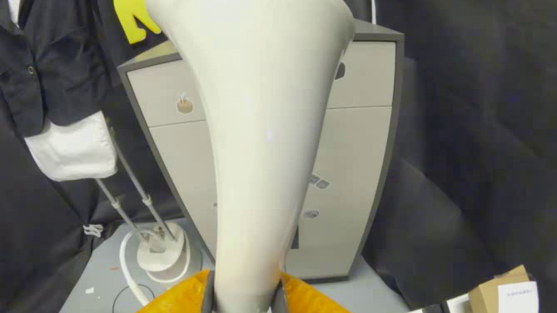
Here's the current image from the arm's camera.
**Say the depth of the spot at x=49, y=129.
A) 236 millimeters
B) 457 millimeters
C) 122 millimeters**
A)

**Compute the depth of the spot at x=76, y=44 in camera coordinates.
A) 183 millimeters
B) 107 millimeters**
A)

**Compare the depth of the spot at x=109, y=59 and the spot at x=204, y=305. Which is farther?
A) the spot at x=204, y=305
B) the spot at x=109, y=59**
B)

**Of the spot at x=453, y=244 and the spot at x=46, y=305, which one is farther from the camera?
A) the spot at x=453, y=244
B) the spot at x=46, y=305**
B)

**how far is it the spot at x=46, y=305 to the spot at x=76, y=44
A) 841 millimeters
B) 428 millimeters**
A)

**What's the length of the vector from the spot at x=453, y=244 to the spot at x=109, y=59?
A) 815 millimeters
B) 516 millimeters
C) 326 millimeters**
B)

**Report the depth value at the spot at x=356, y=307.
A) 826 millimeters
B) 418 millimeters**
B)

